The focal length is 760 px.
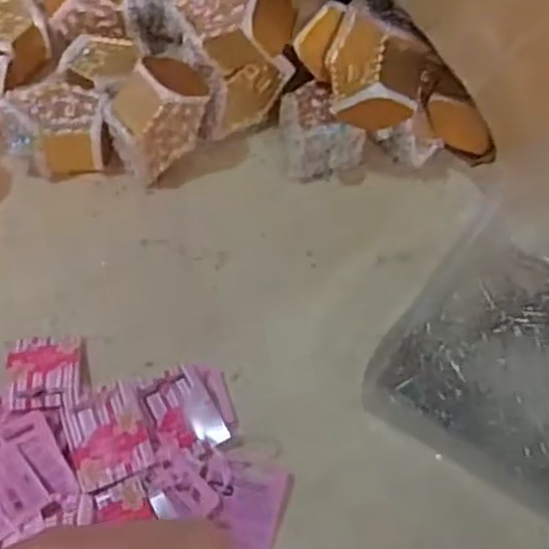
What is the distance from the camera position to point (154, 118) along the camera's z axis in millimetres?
557

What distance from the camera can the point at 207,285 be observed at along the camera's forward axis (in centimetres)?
55.6

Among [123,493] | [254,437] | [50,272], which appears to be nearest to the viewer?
[123,493]

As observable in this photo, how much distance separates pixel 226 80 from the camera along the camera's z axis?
610 mm

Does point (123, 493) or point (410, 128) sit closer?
point (123, 493)

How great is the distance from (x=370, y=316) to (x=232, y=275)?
0.346 feet

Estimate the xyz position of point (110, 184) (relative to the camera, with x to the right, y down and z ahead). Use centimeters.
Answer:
(-13.2, -7.1, 60.8)

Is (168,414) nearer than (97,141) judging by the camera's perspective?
Yes

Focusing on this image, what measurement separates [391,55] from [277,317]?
20.2cm

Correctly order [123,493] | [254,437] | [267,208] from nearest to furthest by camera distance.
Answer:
[123,493] → [254,437] → [267,208]

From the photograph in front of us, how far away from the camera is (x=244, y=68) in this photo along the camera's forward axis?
2.006 ft

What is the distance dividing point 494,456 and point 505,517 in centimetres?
3.7

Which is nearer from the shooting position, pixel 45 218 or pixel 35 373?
pixel 35 373

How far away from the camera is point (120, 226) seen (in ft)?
1.910

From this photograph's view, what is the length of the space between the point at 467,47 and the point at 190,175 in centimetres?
23.7

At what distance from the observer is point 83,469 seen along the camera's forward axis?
0.438m

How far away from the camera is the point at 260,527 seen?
1.449ft

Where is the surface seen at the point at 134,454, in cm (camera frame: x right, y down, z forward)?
(-8.3, 10.6, 44.0)

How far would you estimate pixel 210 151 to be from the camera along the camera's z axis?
0.633m

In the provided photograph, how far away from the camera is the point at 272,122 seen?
0.654 metres

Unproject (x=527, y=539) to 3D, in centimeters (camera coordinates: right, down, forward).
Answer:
(15.4, 16.3, 46.9)

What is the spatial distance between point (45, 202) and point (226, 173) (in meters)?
0.147

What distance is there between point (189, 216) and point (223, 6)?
0.154m
